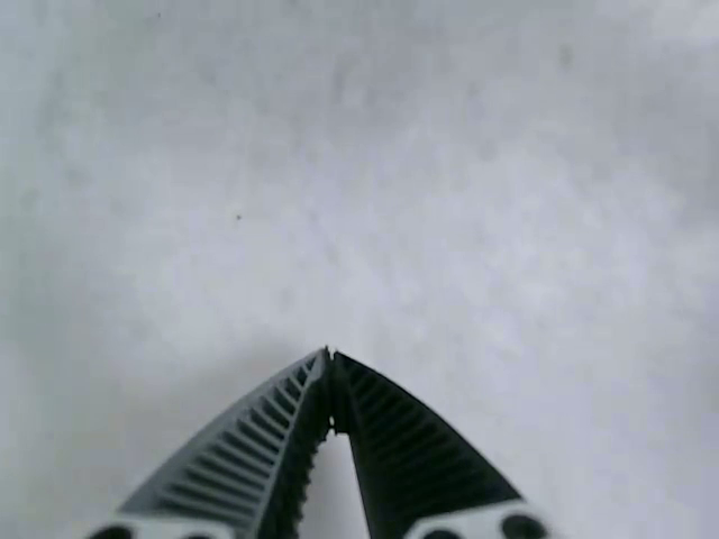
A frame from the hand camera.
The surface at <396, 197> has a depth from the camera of 0.140 meters.
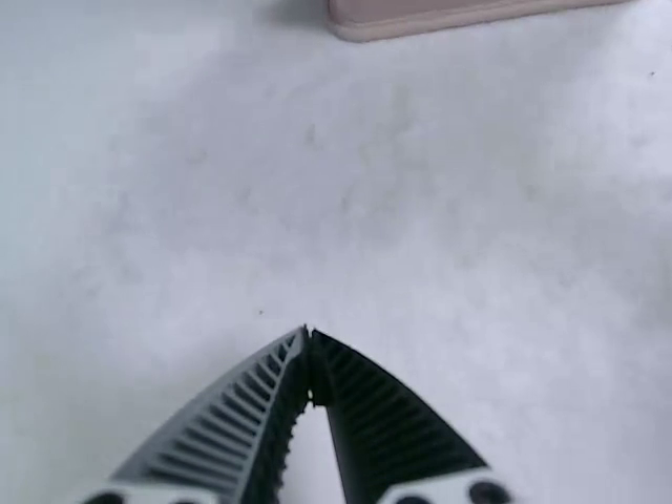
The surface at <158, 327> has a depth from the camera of 0.180 meters.
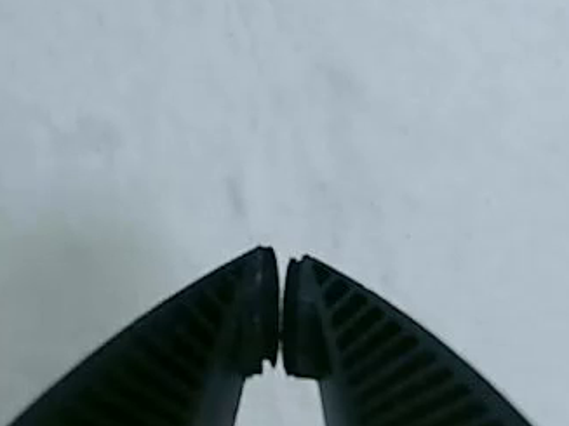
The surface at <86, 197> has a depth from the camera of 0.213 meters.
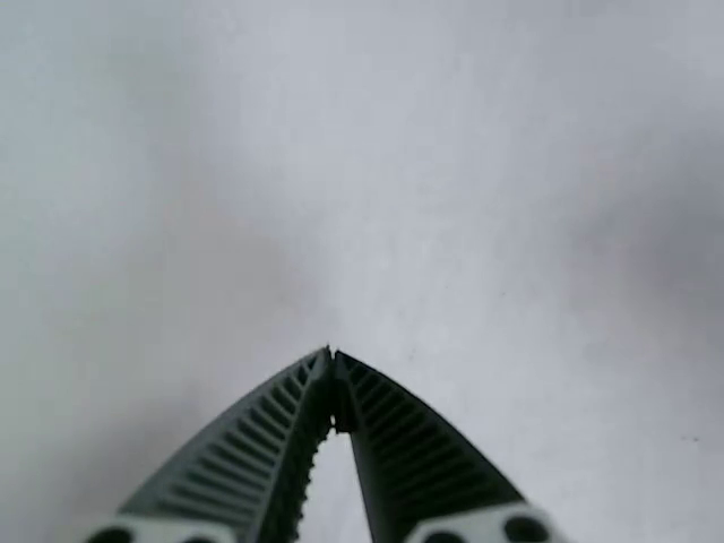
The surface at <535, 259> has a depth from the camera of 0.170 meters.
